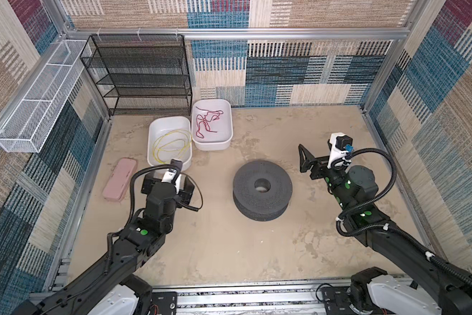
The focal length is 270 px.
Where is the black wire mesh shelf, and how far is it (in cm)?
(135, 74), 112.2 cm
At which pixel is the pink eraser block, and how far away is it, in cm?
(123, 171), 99.7 cm
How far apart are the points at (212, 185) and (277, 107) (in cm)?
52.2
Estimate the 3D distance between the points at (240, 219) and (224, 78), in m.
0.584
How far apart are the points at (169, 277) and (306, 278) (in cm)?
40.5
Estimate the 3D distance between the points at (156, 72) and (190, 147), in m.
0.357
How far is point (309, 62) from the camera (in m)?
1.113
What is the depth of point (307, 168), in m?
0.736
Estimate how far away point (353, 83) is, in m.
1.206
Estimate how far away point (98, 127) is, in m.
1.214
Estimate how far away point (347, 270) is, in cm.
80.6
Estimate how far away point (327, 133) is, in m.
1.150
